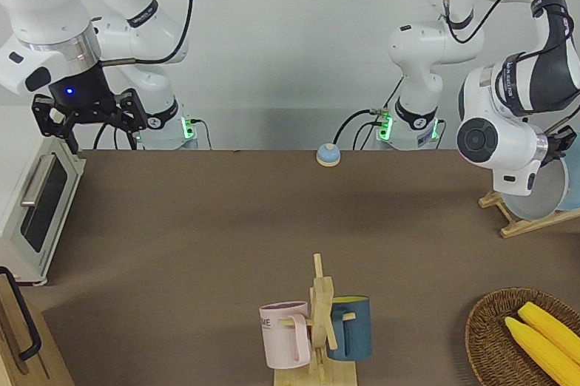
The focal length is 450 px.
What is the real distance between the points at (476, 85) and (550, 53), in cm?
11.6
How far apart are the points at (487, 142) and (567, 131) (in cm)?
26.9
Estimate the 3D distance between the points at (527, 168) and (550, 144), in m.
0.082
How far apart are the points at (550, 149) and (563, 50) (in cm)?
21.5
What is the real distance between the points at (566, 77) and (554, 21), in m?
0.096
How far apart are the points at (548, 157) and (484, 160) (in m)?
0.199
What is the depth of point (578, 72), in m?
0.675
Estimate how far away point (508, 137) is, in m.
0.719
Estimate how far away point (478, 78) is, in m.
0.756
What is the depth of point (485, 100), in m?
0.736
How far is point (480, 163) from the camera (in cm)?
74.6
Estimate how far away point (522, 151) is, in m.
0.754
